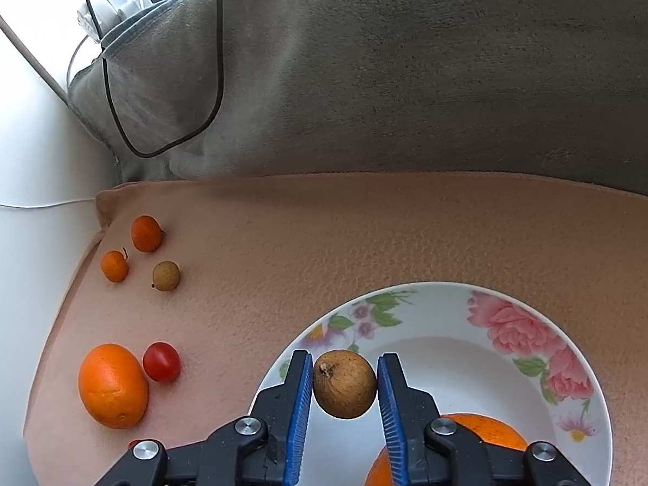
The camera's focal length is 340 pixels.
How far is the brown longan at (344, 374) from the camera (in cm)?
13.1
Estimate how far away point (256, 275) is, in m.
0.255
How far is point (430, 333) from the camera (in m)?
0.165
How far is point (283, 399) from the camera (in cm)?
9.4
